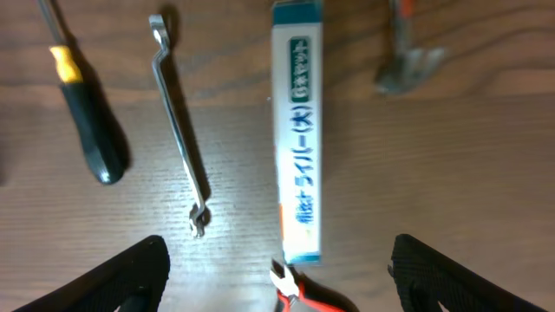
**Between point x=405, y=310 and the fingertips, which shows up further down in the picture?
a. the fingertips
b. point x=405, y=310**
b. point x=405, y=310

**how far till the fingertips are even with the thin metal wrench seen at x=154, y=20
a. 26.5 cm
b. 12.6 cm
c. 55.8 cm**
b. 12.6 cm

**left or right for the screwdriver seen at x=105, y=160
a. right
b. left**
b. left

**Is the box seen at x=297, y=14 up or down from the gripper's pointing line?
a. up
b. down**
a. up

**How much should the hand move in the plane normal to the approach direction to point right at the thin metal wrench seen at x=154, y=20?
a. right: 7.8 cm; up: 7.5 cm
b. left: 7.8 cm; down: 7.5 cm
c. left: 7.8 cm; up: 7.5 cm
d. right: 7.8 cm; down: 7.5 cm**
c. left: 7.8 cm; up: 7.5 cm

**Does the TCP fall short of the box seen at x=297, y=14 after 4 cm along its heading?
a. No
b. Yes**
b. Yes

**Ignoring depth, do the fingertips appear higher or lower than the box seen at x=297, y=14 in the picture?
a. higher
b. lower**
b. lower

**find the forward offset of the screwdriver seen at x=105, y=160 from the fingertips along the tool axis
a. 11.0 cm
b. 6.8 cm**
a. 11.0 cm

